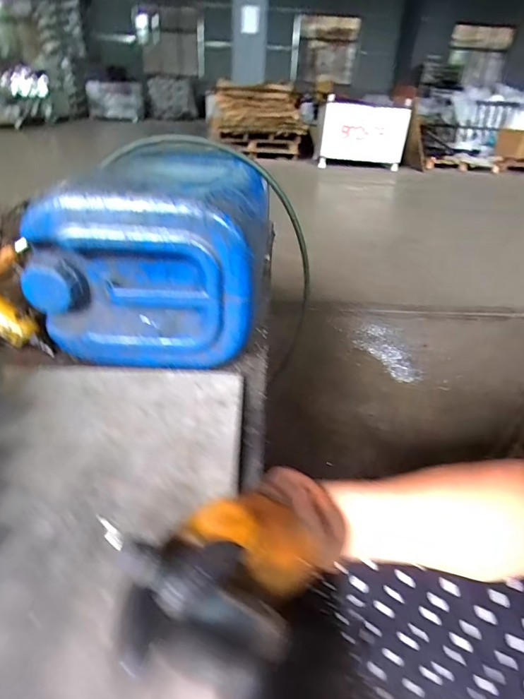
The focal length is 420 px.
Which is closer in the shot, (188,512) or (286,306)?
(188,512)

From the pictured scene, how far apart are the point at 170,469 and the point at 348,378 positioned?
3.222ft

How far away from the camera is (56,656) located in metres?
0.274

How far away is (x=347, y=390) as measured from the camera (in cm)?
128.4

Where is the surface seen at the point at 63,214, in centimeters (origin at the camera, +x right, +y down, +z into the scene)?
(-22.3, -15.1, 46.6)

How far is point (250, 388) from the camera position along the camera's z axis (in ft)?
1.828

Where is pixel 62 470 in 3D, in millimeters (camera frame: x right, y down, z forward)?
(-195, 118, 407)

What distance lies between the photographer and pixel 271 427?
106.3 centimetres

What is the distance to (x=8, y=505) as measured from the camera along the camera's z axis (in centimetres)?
36.8

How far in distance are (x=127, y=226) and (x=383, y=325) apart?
4.506 ft

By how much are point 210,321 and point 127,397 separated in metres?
0.138

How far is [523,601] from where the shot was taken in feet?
1.083

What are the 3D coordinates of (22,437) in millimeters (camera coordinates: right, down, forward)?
(-253, 93, 441)

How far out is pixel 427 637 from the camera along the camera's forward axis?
1.102 feet

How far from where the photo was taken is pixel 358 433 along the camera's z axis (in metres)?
1.115

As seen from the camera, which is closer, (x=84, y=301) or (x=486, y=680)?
(x=486, y=680)

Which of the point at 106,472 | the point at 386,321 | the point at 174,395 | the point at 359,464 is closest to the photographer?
the point at 106,472

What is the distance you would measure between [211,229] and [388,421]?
87.4 cm

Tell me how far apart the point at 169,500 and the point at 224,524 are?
0.157 m

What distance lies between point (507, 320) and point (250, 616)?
6.241 feet

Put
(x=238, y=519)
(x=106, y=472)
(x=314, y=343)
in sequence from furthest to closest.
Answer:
(x=314, y=343) > (x=106, y=472) > (x=238, y=519)

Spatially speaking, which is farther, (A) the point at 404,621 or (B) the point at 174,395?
(B) the point at 174,395

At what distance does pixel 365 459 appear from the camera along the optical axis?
3.459 ft
